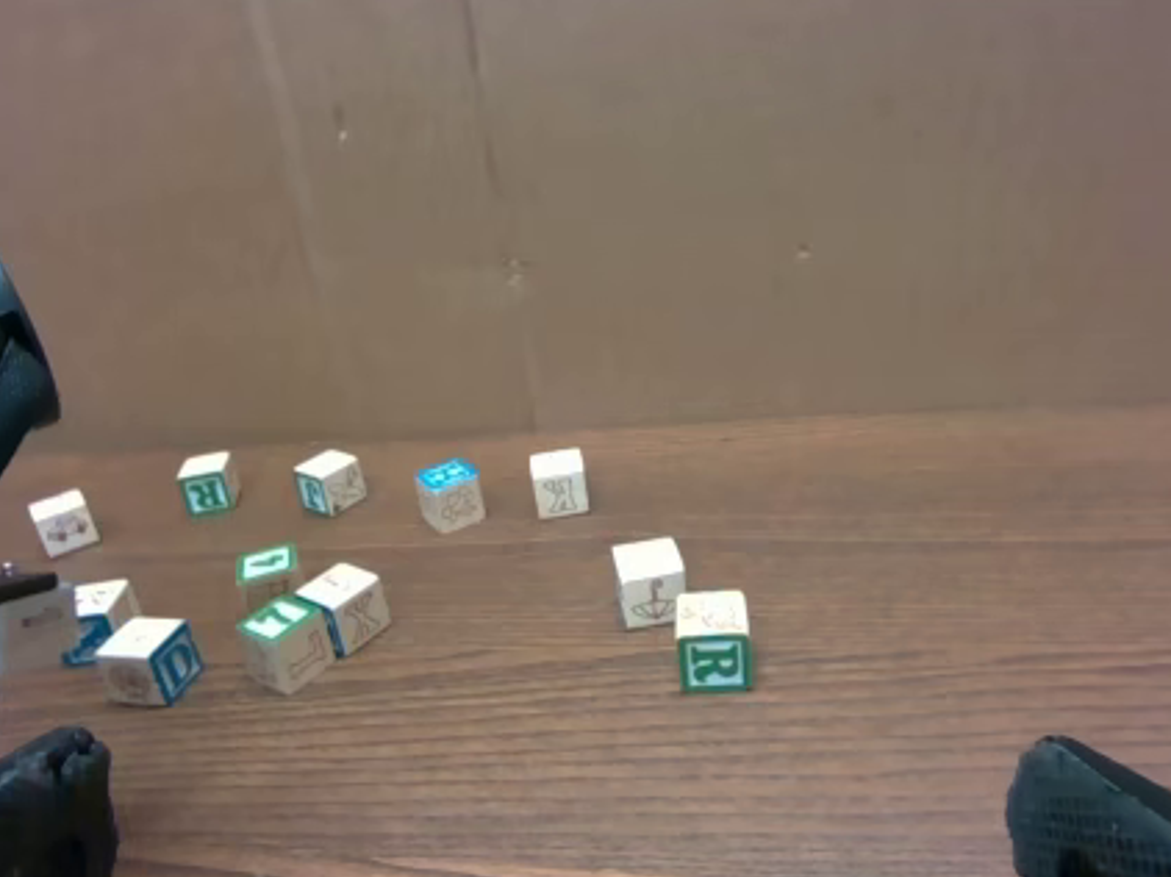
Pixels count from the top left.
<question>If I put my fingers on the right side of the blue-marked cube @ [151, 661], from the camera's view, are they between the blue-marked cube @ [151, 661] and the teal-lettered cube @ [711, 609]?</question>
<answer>Yes</answer>
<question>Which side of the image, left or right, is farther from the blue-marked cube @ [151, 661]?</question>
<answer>Right</answer>
